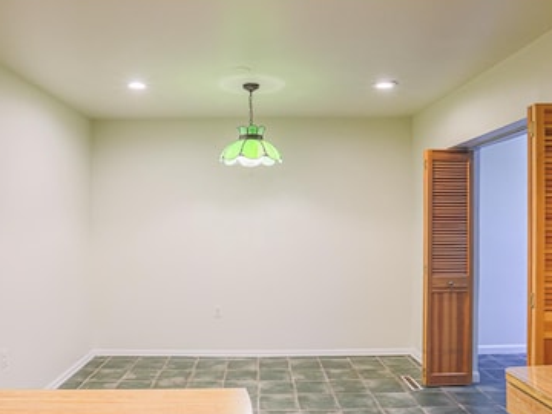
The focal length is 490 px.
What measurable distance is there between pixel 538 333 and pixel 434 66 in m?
1.95

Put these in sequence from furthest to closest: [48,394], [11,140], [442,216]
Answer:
[442,216]
[11,140]
[48,394]

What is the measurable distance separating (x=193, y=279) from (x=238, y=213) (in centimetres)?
86

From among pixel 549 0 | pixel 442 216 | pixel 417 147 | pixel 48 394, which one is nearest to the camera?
pixel 48 394

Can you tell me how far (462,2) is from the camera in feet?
8.27

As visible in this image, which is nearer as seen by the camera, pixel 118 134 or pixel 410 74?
pixel 410 74

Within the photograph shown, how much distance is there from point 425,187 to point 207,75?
2066mm

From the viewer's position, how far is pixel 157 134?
5242 millimetres

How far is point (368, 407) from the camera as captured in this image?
374cm

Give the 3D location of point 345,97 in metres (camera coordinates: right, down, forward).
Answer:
(0.61, -0.95, 4.40)

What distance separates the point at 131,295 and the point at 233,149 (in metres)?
2.30

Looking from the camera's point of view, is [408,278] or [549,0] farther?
[408,278]

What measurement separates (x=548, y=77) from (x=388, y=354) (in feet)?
10.7

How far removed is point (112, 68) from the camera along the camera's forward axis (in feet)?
11.5

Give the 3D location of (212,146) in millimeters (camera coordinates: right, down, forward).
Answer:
(-685, -634, 5252)

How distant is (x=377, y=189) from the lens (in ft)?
17.4

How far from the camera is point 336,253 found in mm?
5251

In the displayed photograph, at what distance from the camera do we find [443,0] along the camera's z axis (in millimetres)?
2500

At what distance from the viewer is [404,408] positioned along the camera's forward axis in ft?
12.2

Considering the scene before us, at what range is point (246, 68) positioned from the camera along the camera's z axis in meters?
3.51

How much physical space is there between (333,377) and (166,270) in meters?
2.08

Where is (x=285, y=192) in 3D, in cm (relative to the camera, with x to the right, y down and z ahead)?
(10, -14, 526)

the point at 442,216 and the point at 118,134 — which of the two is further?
the point at 118,134
